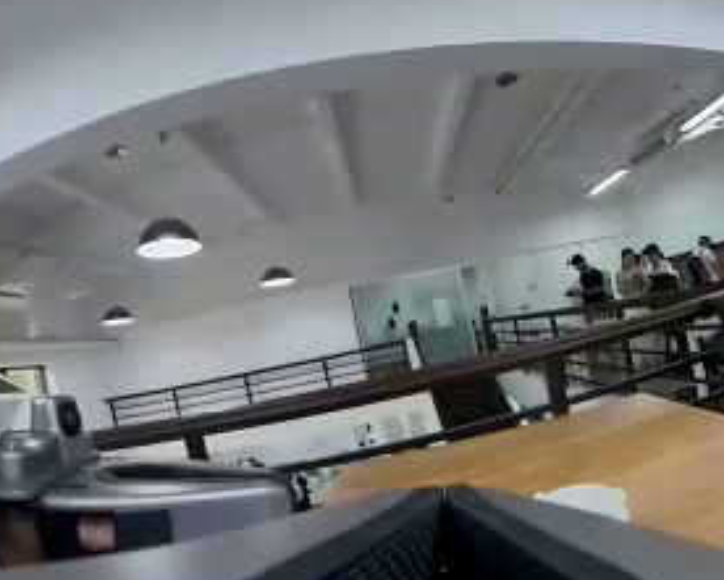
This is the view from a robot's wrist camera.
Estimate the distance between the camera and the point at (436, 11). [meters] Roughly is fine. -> 1.3 m.
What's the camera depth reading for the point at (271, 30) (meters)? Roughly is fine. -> 1.4 m.
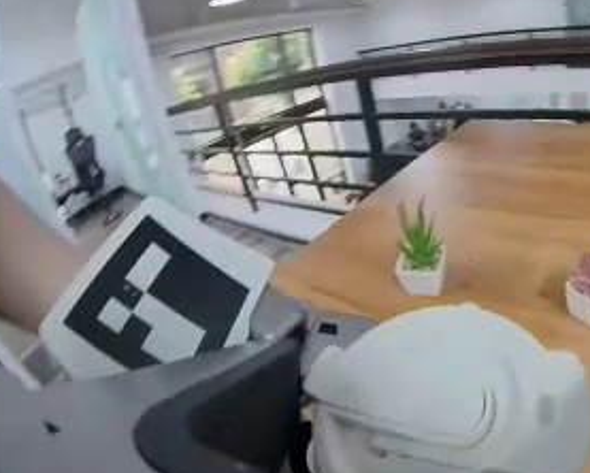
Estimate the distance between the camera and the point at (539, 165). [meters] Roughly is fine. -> 0.5 m.
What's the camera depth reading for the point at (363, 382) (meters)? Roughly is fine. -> 0.1 m.
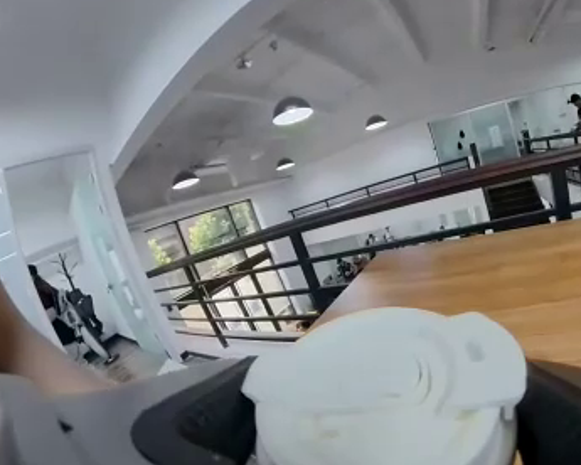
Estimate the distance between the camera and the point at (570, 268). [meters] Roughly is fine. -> 0.3 m.
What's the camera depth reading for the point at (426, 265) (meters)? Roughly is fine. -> 0.7 m.
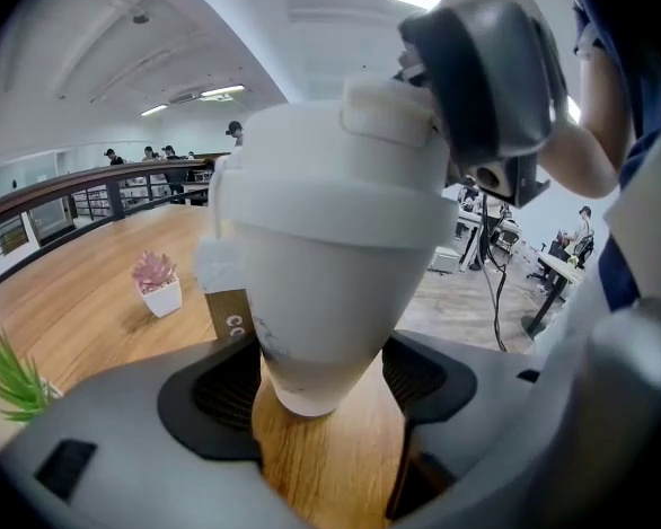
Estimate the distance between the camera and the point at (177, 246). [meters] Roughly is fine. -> 0.3 m.
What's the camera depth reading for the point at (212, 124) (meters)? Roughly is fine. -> 3.3 m.
